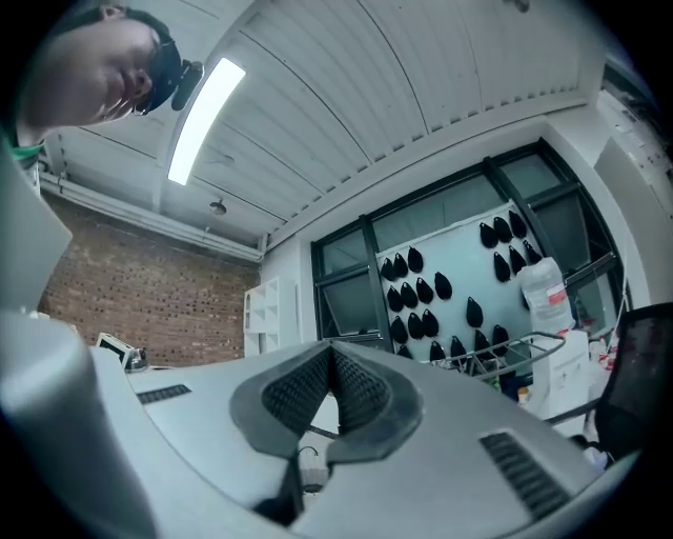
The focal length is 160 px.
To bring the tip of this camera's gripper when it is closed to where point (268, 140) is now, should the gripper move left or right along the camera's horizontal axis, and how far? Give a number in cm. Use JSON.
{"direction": "left", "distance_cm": 63.5}

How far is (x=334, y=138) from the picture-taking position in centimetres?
136.7

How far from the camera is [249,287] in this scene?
2.639 meters

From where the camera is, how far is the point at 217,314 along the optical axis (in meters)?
2.050

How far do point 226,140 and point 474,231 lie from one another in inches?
103.17

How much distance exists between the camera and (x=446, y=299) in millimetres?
1320

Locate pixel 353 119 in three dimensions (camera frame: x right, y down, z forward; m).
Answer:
(0.191, -1.360, 1.194)

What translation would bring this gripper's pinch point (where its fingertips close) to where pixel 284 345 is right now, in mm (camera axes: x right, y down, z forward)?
(-535, 852, 1502)

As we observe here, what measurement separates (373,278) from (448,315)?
2.789ft

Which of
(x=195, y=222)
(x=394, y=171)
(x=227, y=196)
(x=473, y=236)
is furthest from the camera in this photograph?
(x=195, y=222)

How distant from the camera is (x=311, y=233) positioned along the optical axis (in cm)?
238.2

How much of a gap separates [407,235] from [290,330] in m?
1.782

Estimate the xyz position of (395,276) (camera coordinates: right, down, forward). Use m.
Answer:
(0.681, 0.136, 1.673)

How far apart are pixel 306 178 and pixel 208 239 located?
5.428ft

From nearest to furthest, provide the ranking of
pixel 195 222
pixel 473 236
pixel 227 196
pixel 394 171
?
pixel 473 236 → pixel 394 171 → pixel 227 196 → pixel 195 222

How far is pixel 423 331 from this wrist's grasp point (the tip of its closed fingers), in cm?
162.5

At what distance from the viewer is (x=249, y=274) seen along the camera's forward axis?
8.919ft

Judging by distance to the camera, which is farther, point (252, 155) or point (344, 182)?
point (344, 182)

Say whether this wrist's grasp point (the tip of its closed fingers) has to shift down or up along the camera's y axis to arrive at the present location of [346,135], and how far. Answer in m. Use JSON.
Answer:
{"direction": "up", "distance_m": 1.340}

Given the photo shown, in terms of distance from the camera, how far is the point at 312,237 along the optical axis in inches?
97.61

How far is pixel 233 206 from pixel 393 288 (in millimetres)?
2379

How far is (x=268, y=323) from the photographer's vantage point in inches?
71.39

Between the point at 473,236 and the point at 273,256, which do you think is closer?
the point at 473,236

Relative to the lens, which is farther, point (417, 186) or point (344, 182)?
point (344, 182)

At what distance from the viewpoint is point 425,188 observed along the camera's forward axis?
5.452 feet

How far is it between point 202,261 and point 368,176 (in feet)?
8.838

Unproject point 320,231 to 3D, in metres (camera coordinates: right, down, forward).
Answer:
(-0.200, -0.488, 2.338)
